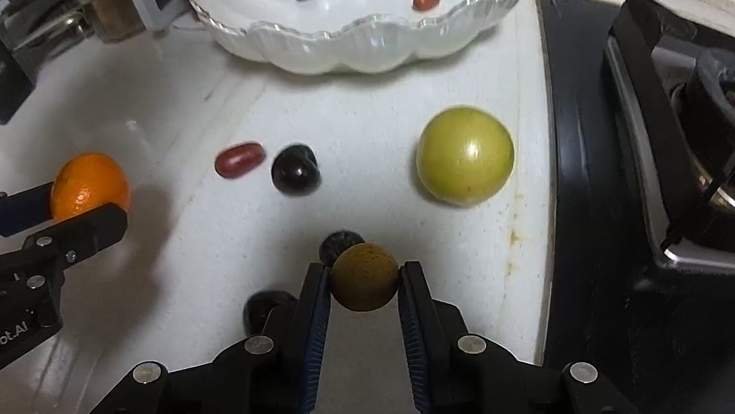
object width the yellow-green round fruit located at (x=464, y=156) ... 4.6 cm
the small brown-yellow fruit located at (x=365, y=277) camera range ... 11.0 cm
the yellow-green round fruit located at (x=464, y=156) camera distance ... 16.1 cm
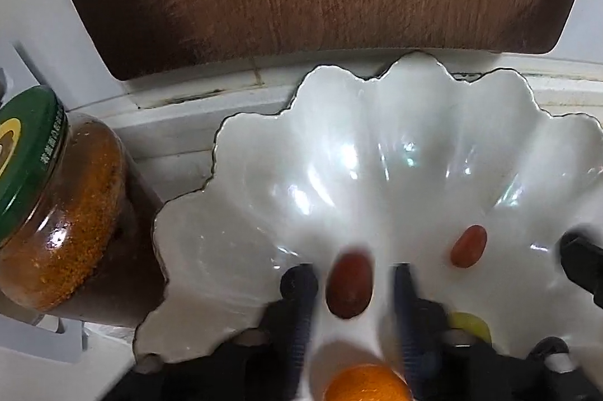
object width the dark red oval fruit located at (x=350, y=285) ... 1.7 cm
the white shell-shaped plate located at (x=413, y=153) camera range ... 22.5 cm
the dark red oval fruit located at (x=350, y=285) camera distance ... 11.5 cm
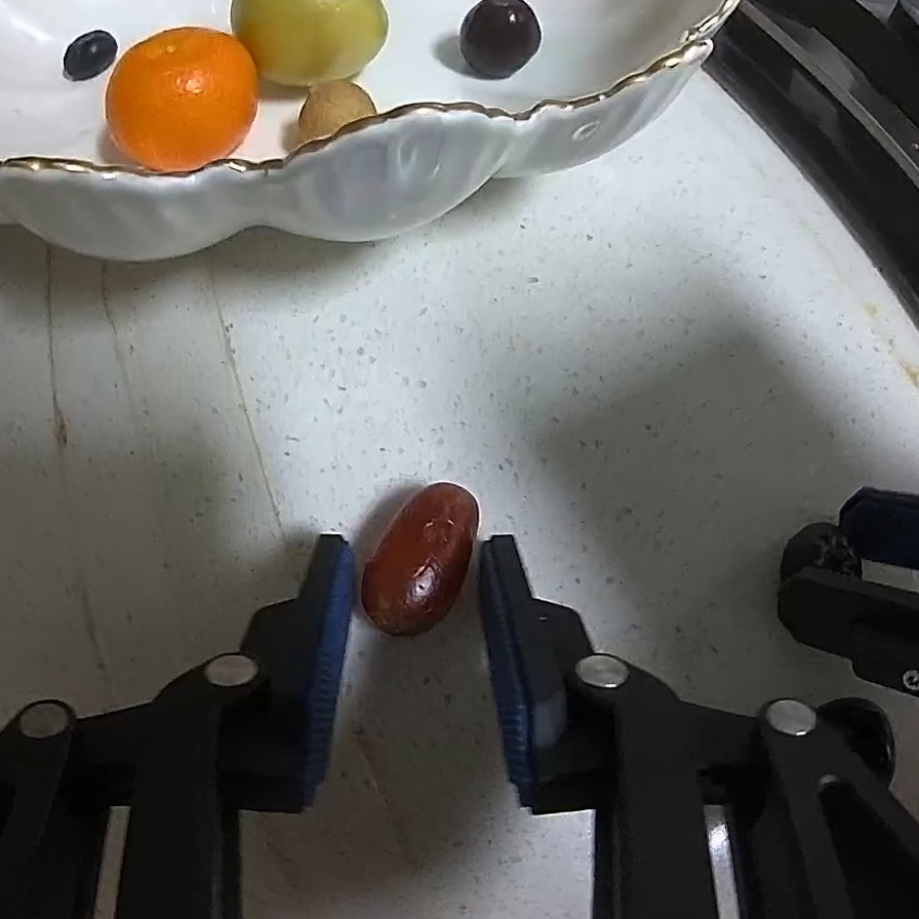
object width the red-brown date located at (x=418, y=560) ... 1.8 cm
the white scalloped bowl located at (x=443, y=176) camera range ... 10.9 cm
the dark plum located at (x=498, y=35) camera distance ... 17.5 cm
